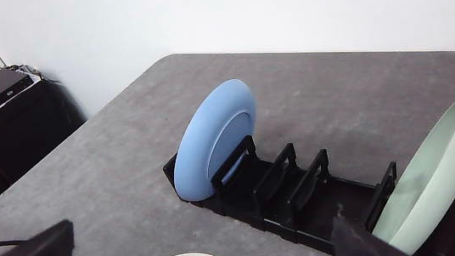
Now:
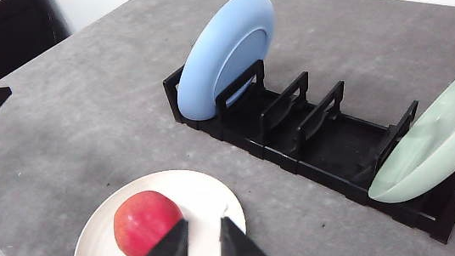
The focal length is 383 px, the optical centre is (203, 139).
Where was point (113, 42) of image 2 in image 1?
[118, 128]
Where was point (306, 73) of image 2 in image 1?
[290, 145]
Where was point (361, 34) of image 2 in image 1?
[342, 91]
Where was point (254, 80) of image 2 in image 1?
[246, 153]
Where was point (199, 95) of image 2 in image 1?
[195, 181]
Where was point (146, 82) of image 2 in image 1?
[151, 163]
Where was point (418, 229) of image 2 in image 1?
out of view
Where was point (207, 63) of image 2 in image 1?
[196, 154]
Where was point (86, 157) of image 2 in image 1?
[102, 248]
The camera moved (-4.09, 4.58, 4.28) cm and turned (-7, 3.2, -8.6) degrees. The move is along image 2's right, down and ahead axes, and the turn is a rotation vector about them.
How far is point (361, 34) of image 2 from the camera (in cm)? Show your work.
In image 1: (342, 91)
Lens distortion: small
Corrected for the turn = (342, 91) rotated by (7, -3.2, 8.6) degrees = (330, 64)
Disparity in x = 330 - 361 = -31 px
Pixels from centre = 330 - 203 = 127 px
Depth = (focal length × move right - pixels from centre × move ahead) / disparity = (383 × (-4.09) - 127 × 4.28) / (-31) = (-1566.47 - 543.56) / (-31) = -2110.03 / (-31) = 68.1 cm
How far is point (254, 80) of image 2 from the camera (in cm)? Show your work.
In image 1: (246, 153)
Lens distortion: small
Corrected for the turn = (246, 153) rotated by (7, -3.2, 8.6) degrees = (226, 111)
Disparity in y = 111 - 80 = 31 px
Pixels from centre = 111 - 139 = -28 px
Depth = (focal length × move down - pixels from centre × move ahead) / disparity = (383 × 4.58 - (-28) × 4.28) / 31 = (1754.14 - (-119.84)) / 31 = 1873.98 / 31 = 60.5 cm
